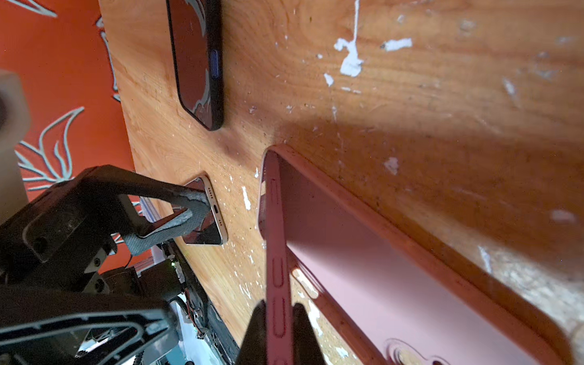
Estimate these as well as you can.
Which is closer to where the photo was taken from, point (287,6) or point (32,27)?
point (287,6)

I need to know which of point (67,128) and point (377,23) is farther from the camera.
point (67,128)

which is nearer, point (118,22) or point (450,140)
point (450,140)

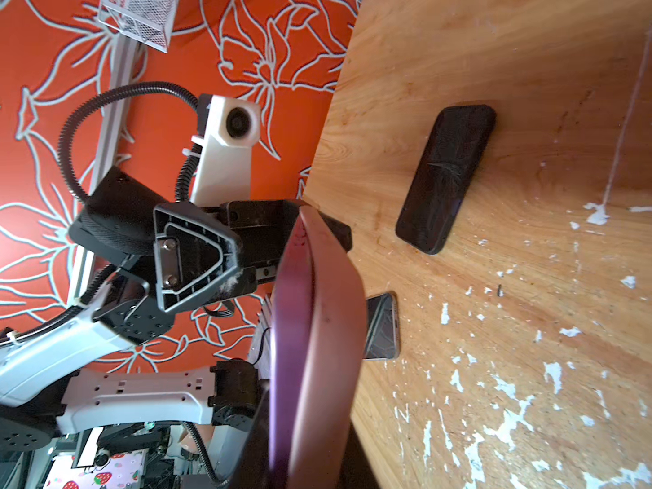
Which is closer to where the photo was taken from, point (328,178) or point (564,52)?
point (564,52)

I need to know which of point (70,299) and point (161,281) is farther from the camera.
point (70,299)

which is nearer, point (68,425) or point (354,271)
point (354,271)

